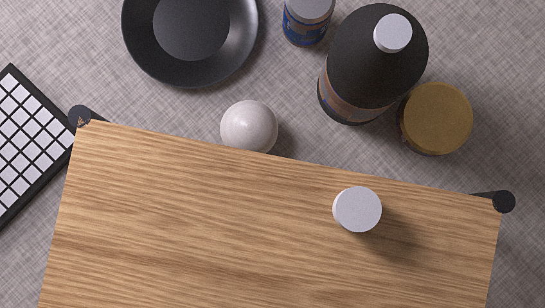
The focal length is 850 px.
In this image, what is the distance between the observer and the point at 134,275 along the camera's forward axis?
0.69m

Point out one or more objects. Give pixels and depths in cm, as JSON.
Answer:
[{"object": "ball", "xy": [249, 126], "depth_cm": 93.5}, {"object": "cylinder", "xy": [357, 209], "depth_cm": 66.7}, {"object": "can", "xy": [306, 21], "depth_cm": 87.9}, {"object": "bottle", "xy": [371, 63], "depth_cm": 73.6}]

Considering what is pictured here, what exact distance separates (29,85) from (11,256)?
20.0cm

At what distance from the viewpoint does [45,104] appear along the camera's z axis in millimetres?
988

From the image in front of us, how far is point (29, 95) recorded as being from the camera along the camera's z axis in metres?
0.99

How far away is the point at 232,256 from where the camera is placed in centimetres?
69.6

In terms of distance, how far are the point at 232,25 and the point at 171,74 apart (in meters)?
0.09

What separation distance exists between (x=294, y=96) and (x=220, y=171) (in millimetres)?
323

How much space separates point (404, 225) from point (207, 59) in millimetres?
394

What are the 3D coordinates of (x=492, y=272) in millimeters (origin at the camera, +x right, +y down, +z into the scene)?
(257, 139, 993)

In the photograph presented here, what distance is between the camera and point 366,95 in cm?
77.3

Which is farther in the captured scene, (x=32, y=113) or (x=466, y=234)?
(x=32, y=113)

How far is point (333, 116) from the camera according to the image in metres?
0.98

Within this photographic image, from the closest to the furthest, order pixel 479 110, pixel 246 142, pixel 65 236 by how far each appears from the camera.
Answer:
pixel 65 236 → pixel 246 142 → pixel 479 110

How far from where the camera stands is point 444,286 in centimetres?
69.6

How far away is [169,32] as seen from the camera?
100.6cm

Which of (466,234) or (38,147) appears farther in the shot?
(38,147)

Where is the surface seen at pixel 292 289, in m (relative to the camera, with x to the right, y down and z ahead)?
(0.017, 0.111, 0.694)
